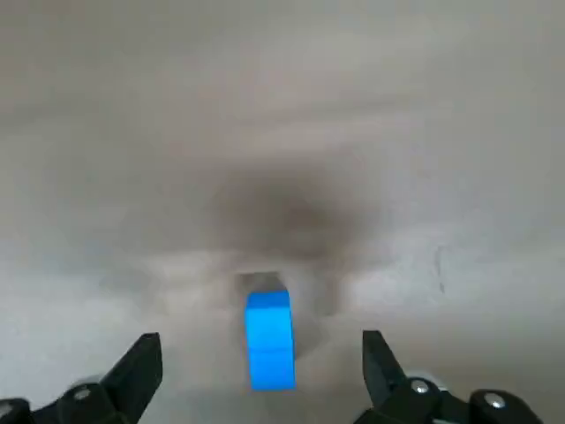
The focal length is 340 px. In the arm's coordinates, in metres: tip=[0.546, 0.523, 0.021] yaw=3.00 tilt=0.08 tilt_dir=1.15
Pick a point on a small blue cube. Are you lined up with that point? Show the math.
Small blue cube: pixel (267, 309)
Going straight down, the gripper lands at: (264, 333)
Error right in the image: about 0.003 m
Error up in the image: about 0.018 m
Image right, in the arm's axes = (cos(yaw), sin(yaw)) = (cos(3.00), sin(3.00)) = (-0.990, 0.141)
Image up, in the arm's axes = (-sin(yaw), cos(yaw)) = (-0.141, -0.990)
Move = error right * image right + error up * image up = 0.003 * (-0.990, 0.141) + 0.018 * (-0.141, -0.990) = (-0.006, -0.017) m
Target = tip + move = (0.546, 0.523) + (-0.006, -0.017) = (0.540, 0.506) m
Distance to move = sqrt((-0.006)^2 + (-0.017)^2) = 0.018 m
Lined up (within 0.02 m)? 0.018 < 0.02, so yes
